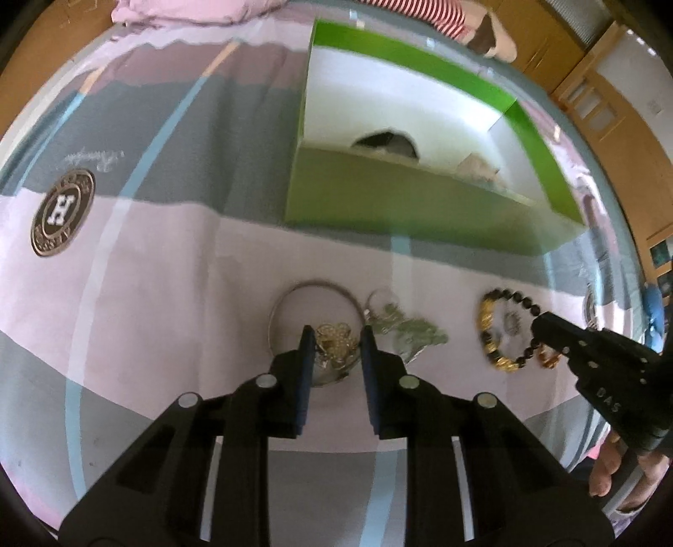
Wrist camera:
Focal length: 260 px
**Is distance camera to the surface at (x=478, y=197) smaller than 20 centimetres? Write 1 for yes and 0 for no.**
1

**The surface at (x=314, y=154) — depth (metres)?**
That's 0.103 metres.

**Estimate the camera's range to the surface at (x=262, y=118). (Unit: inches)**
Depth: 7.5 inches.

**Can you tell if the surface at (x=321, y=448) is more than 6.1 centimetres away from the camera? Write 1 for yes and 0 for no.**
1

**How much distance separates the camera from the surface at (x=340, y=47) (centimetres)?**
Roughly 19.6 centimetres from the viewpoint.

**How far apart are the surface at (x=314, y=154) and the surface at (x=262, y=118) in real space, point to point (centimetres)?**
Close to 13.0 centimetres.

